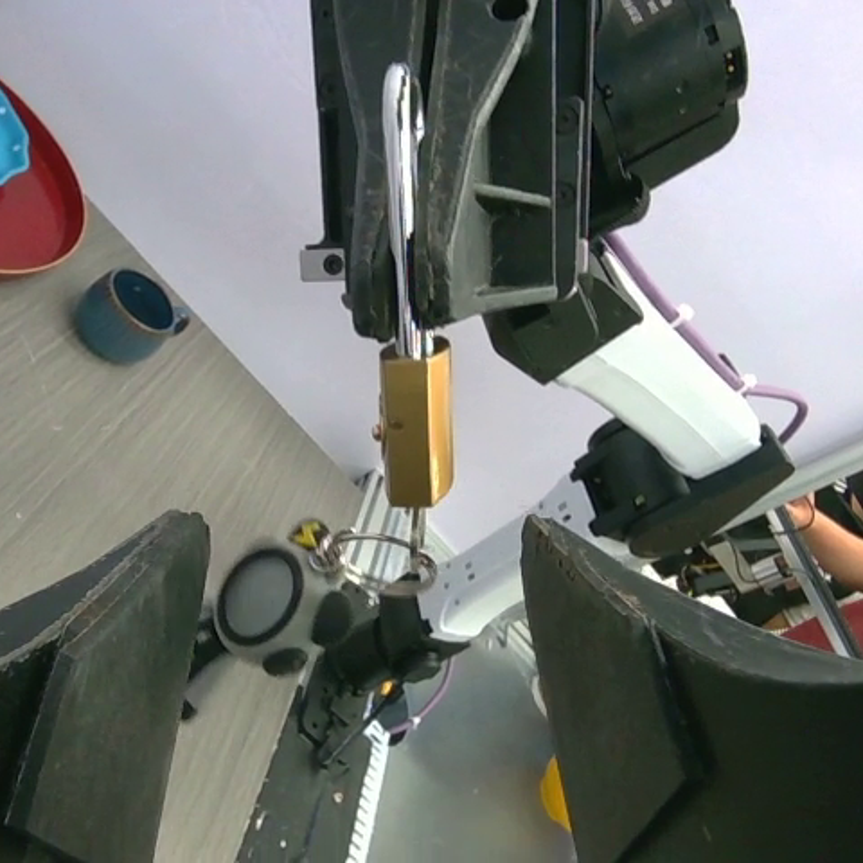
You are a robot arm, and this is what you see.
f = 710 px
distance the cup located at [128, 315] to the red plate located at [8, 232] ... 147 mm
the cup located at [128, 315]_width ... 95 mm
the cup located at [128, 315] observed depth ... 654 mm
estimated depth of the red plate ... 668 mm
